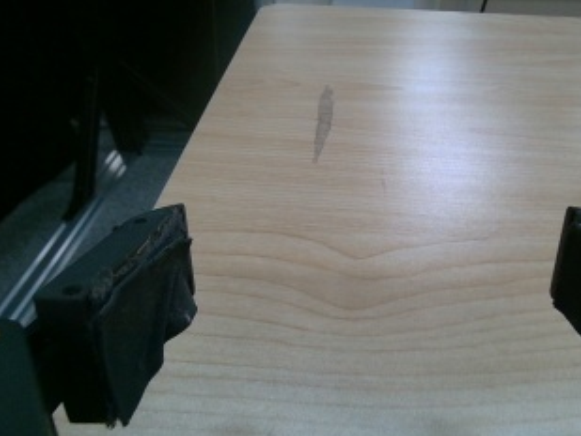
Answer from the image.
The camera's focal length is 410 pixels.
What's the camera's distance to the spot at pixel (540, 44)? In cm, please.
Around 34.2 cm
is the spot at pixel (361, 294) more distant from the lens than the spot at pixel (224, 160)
No
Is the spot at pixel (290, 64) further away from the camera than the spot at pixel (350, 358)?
Yes
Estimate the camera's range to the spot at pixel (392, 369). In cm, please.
Around 12.6 cm
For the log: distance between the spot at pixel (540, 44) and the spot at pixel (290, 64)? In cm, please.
Around 23.0 cm
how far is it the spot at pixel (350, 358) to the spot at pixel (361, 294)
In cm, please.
Around 2.6 cm
